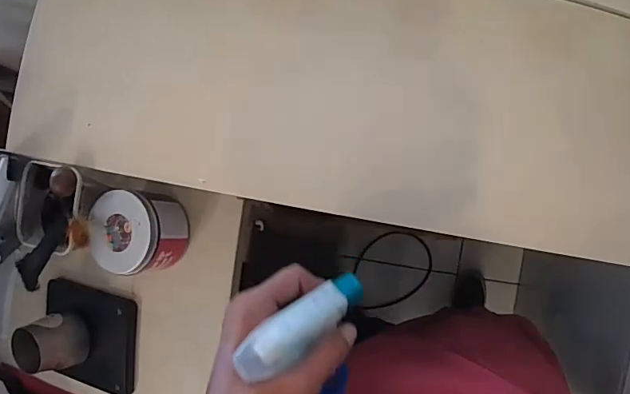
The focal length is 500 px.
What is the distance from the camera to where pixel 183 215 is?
1.928 ft

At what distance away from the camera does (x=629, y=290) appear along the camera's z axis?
1.902 ft

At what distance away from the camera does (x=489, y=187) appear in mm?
421

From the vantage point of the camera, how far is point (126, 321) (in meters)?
0.585

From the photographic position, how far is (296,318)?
299 mm
